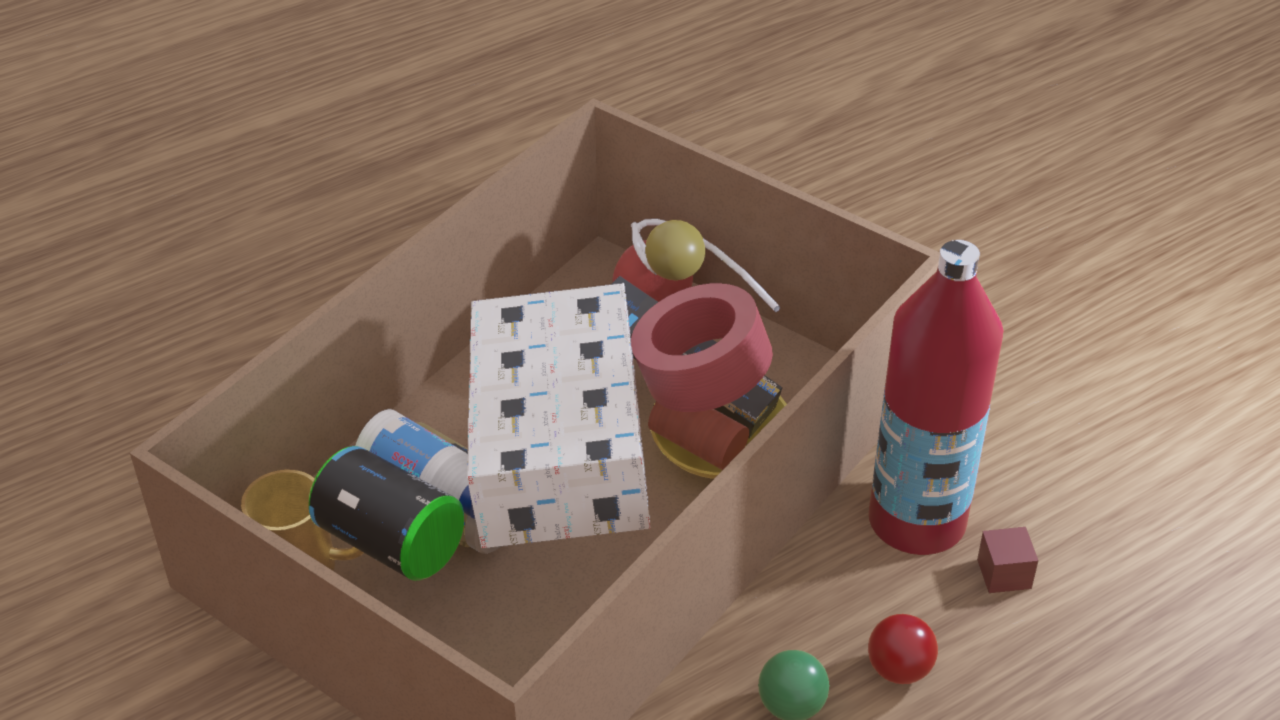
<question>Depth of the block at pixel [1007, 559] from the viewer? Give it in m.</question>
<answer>1.49 m</answer>
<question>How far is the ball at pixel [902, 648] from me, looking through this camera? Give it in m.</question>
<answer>1.41 m</answer>
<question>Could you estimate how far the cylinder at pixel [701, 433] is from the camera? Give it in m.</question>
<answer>1.56 m</answer>
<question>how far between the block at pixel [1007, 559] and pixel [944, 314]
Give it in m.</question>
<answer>0.25 m</answer>
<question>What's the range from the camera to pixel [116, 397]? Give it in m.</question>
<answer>1.69 m</answer>
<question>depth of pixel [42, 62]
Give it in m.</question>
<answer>2.10 m</answer>
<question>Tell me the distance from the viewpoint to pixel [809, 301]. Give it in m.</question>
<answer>1.71 m</answer>
